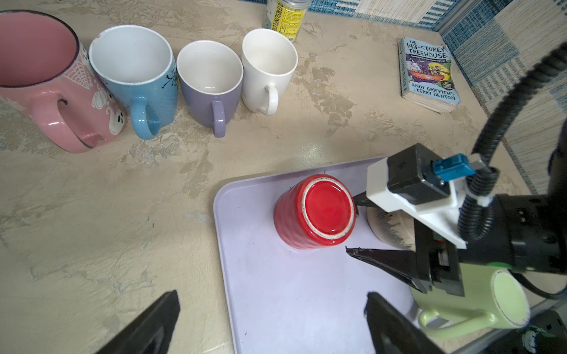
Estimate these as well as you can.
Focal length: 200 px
Question: How far does the red mug at [316, 209] lie from the point of view of this shot?
A: 23 cm
B: 16 cm
Answer: A

Question: Edge to edge, how wide is the white mug at [268, 50]?
A: 12 cm
B: 3 cm
C: 5 cm
D: 8 cm
Answer: D

Question: What would the white mug at [268, 50] measure tip to tip?
A: 13 cm
B: 18 cm
Answer: A

Question: distance camera the white mug at [268, 50]
A: 13 cm
B: 20 cm
C: 32 cm
Answer: C

Question: How far does the lilac tray lie from the point of view of this shot?
A: 39 cm
B: 28 cm
Answer: B

Question: The white mug at [268, 50] to the lavender mug at [209, 65], how far?
A: 99 cm
B: 10 cm
C: 45 cm
D: 21 cm
Answer: B

